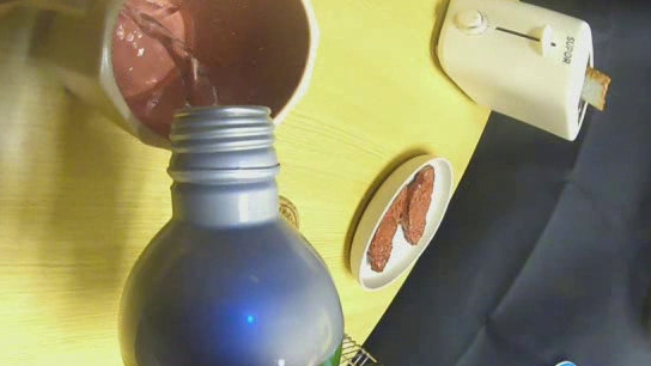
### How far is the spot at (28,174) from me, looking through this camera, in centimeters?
17 centimeters or so.

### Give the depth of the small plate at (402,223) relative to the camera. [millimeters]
It's about 519 millimeters away.

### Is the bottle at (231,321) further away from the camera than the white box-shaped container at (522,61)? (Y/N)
N

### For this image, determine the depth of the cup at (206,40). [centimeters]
Close to 18 centimeters.

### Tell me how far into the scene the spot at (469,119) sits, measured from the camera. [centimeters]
Approximately 58 centimeters.

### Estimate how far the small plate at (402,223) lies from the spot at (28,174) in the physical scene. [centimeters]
My estimate is 44 centimeters.

